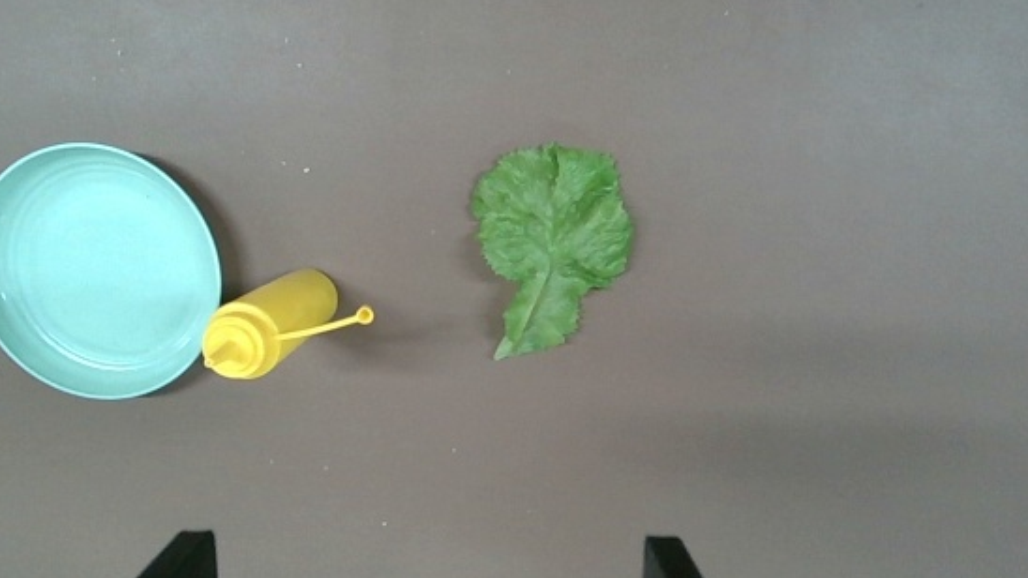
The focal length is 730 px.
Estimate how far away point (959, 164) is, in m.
0.528
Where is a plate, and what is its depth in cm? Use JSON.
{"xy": [94, 274], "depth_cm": 57.3}
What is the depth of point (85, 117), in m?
0.555
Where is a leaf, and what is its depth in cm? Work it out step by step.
Location: (558, 229)
Edge pixels: (540, 146), (571, 333)
Size in pixels = √((571 − 540)² + (333 − 146)²) = 190 px
Physical size ≈ 14.3 cm
Depth = focal length × physical size ÷ size in pixels = 730 × 14.3 ÷ 190 = 54.9 cm
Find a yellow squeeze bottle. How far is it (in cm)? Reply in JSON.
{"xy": [261, 327], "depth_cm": 43.0}
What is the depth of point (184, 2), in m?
0.535
